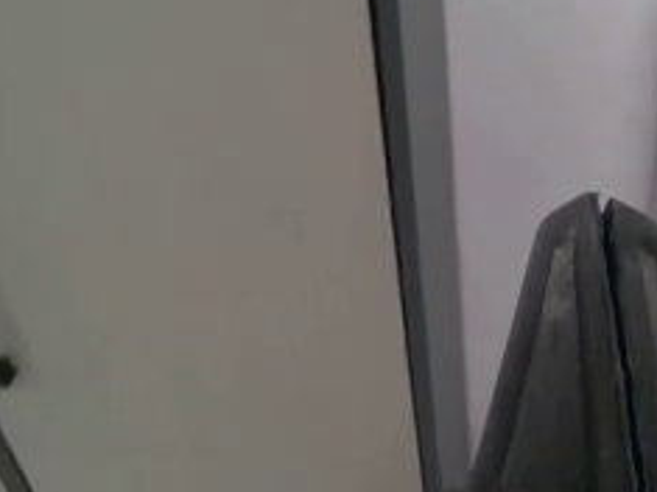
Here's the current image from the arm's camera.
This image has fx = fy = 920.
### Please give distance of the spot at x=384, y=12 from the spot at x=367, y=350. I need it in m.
0.189 meters

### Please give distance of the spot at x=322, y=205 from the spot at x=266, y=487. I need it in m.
0.219 meters

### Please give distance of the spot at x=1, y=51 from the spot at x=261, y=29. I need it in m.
0.111 meters

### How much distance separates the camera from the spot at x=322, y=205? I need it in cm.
44.2 centimeters

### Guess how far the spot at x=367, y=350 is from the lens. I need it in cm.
49.5 centimeters

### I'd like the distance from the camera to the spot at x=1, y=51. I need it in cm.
42.5 centimeters

